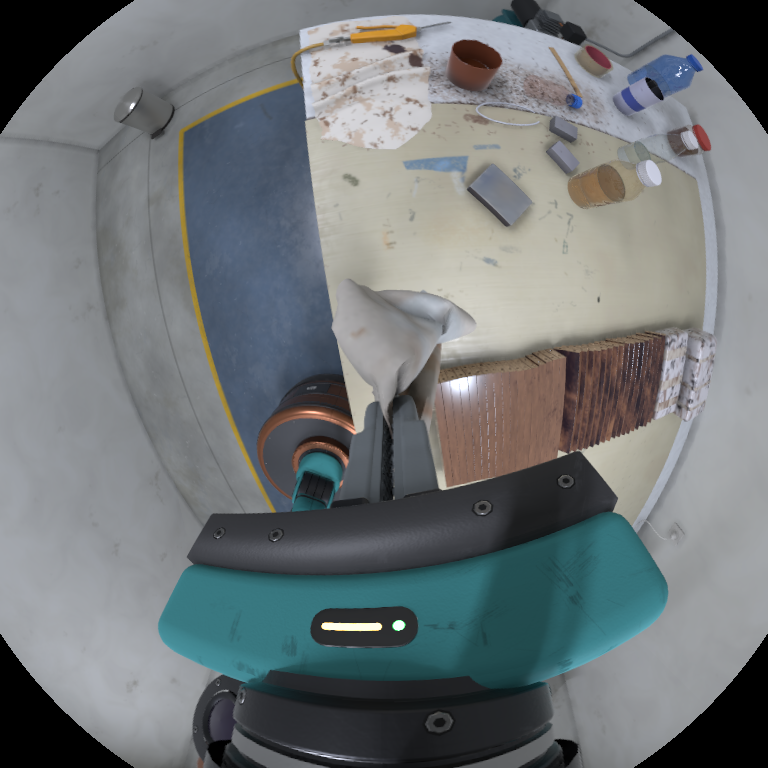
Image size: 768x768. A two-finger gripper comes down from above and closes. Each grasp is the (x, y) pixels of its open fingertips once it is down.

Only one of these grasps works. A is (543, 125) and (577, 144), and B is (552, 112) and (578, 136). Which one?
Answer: A

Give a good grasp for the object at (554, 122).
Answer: [[547, 118], [574, 143]]

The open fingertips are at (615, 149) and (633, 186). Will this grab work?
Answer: No

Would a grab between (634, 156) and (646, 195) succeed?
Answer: Yes

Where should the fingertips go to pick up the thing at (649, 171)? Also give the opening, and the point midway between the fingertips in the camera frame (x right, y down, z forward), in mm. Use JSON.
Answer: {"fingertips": [[632, 157], [647, 194]], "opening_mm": 62, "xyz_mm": [388, -316, 196]}

